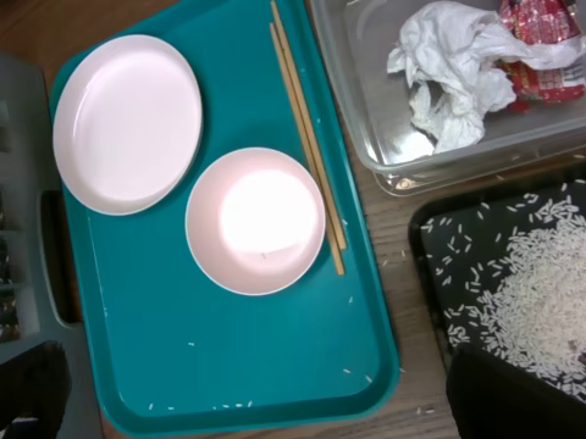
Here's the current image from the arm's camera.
* **the teal tray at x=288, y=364 distance from fingertips (inches):** 11
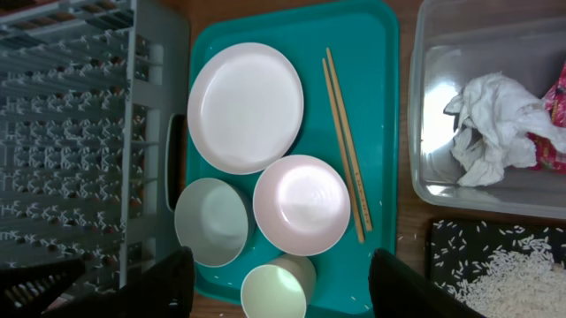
* **the white bowl at x=215, y=225 distance from fingertips (inches):** 14
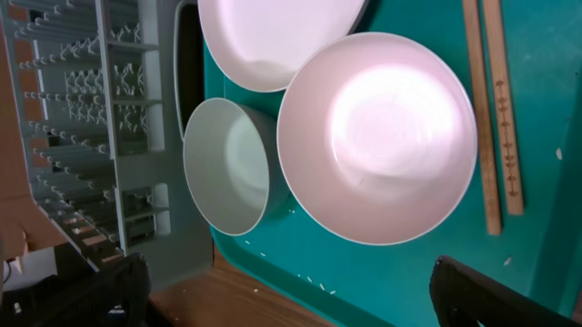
* **the white bowl at x=376, y=130 distance from fingertips (inches):** 5
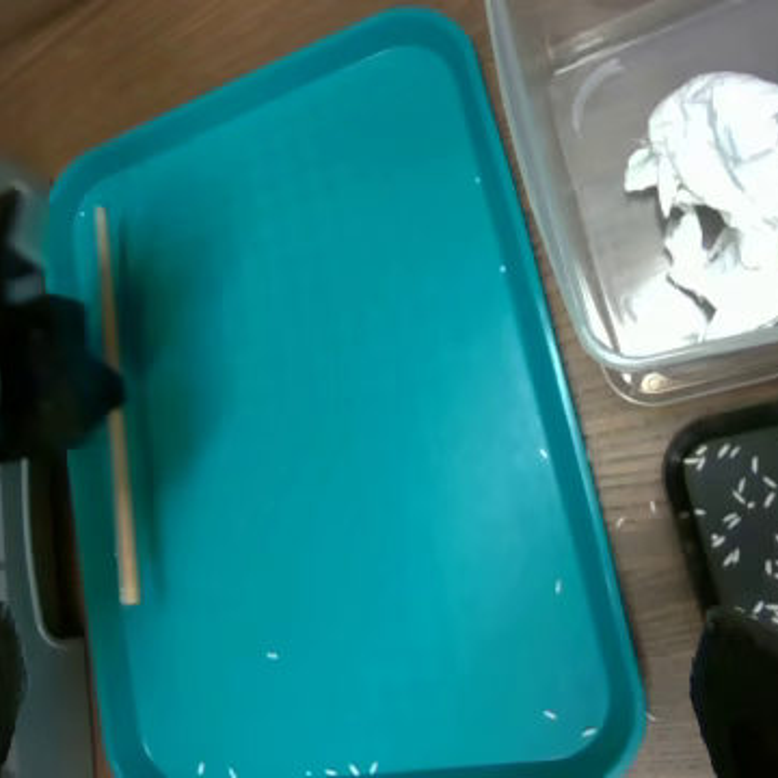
* **the teal tray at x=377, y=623 distance from fingertips (inches):** 11
